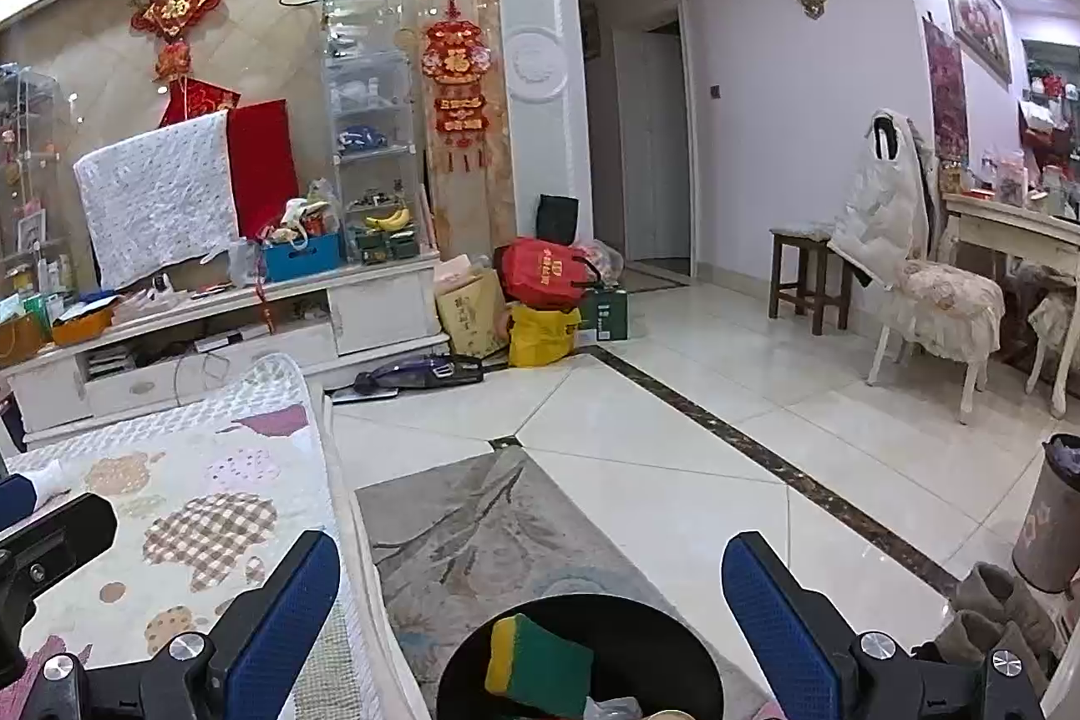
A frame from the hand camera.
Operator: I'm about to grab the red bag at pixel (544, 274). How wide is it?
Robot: About 263 mm
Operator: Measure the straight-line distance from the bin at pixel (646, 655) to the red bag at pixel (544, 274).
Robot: About 1665 mm
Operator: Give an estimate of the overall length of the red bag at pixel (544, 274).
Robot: About 368 mm
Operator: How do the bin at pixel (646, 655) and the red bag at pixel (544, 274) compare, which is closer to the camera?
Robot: The bin
